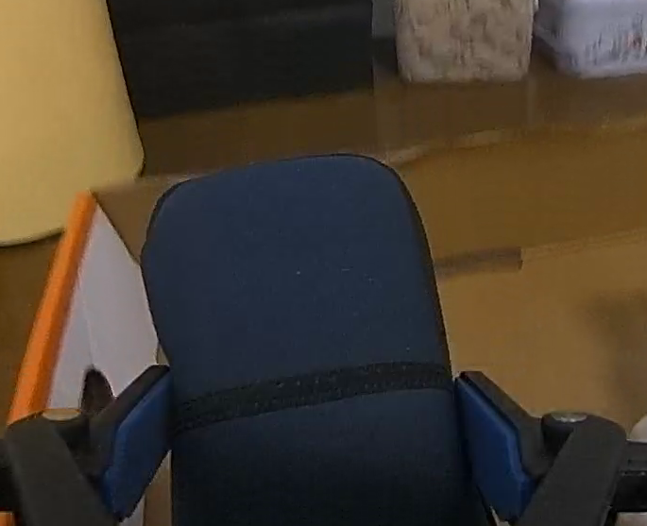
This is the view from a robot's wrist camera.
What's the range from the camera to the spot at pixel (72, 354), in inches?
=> 8.9
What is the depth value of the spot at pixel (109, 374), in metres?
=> 0.248
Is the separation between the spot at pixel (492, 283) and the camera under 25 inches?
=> yes
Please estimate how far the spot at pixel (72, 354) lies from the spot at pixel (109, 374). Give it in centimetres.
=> 2.5
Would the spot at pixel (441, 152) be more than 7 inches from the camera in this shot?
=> yes
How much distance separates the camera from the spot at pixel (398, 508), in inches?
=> 4.9
